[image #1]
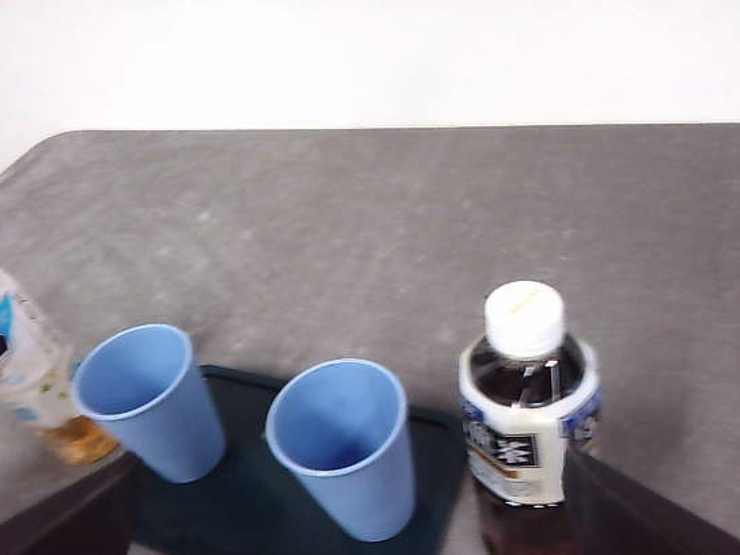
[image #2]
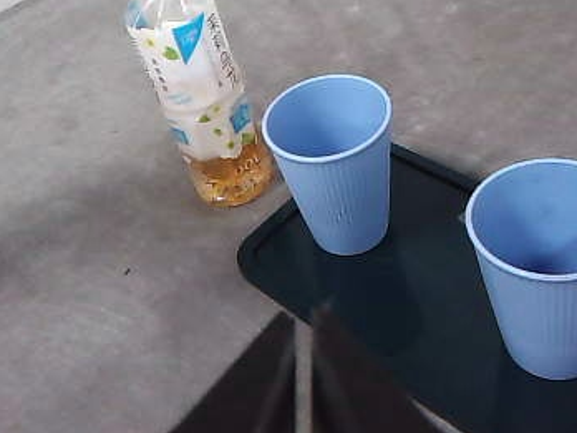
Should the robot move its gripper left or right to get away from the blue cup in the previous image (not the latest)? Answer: Right
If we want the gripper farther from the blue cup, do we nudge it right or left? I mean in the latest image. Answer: Left
